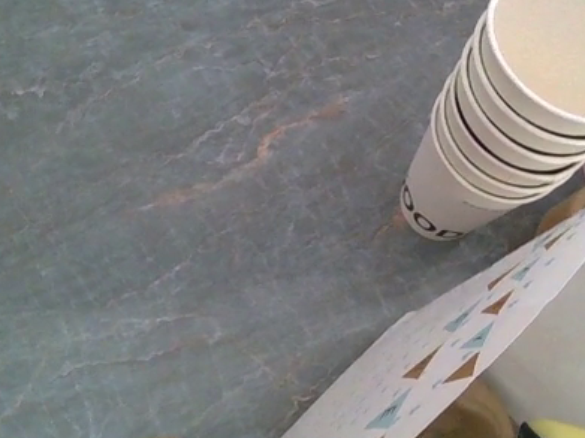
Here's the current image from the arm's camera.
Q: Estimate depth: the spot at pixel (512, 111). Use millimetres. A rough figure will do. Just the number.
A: 264
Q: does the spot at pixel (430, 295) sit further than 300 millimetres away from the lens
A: yes
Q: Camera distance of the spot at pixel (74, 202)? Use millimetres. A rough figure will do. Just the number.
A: 411
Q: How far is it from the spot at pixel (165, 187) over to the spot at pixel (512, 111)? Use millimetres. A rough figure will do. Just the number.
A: 249
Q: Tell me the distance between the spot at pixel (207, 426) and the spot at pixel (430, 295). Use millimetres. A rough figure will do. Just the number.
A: 176
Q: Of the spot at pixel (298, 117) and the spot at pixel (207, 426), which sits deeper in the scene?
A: spot at pixel (298, 117)
